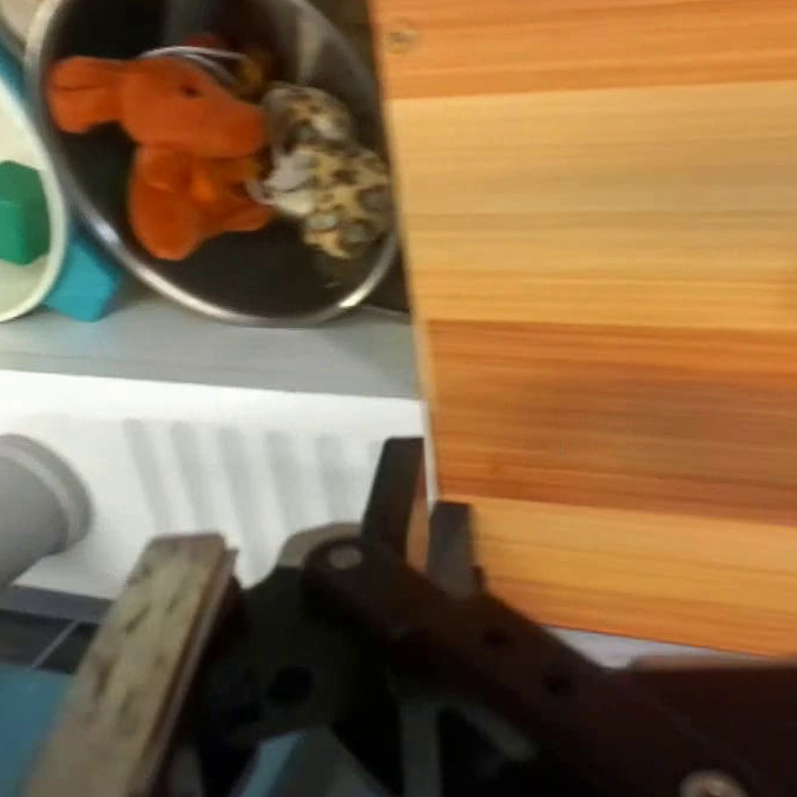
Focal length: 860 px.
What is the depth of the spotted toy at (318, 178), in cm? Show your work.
Physical size ~ 6.0 cm
Edges: (262, 102), (369, 247)
Apparent size = sqrt((369 - 262)**2 + (247 - 102)**2) = 180 px
Distance from the camera = focal length * physical size / apparent size = 860 * 6.0 / 180 = 28.7 cm
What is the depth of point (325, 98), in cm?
29.6
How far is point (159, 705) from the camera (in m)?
0.084
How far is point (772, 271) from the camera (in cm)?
20.6
